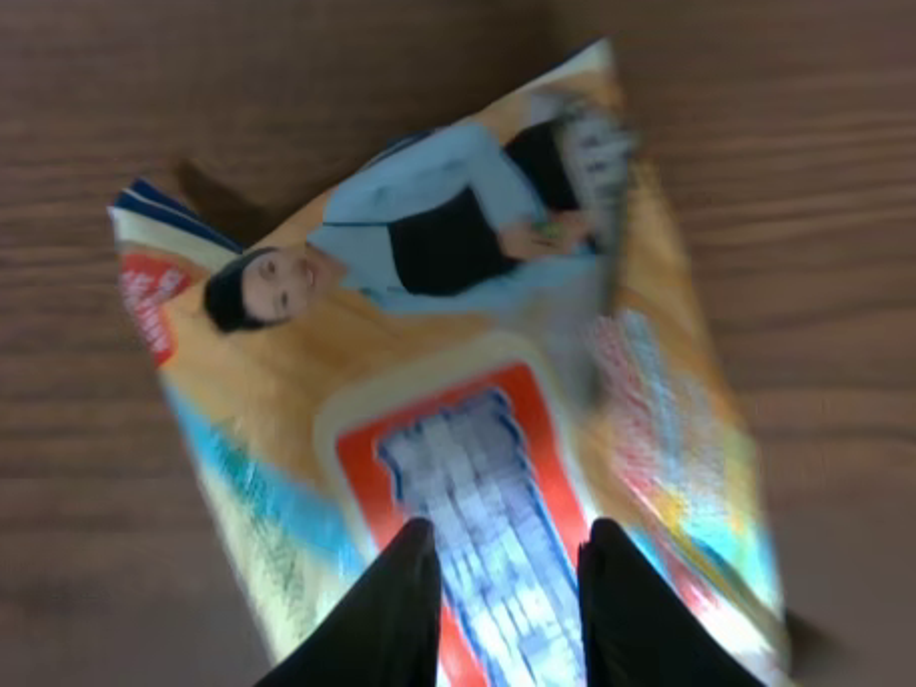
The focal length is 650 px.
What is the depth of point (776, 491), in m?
0.194
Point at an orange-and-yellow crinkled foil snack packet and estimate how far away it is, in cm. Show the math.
Position in the image: (480, 389)
Edge pixels: (212, 508), (713, 356)
Apparent size = √((713 − 212)² + (508 − 356)²) = 524 px
Real size ≈ 11.7 cm
Distance from the camera = focal length × real size ÷ apparent size = 650 × 11.7 ÷ 524 = 14.5 cm
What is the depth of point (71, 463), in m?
0.175
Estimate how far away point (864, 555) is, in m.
0.195
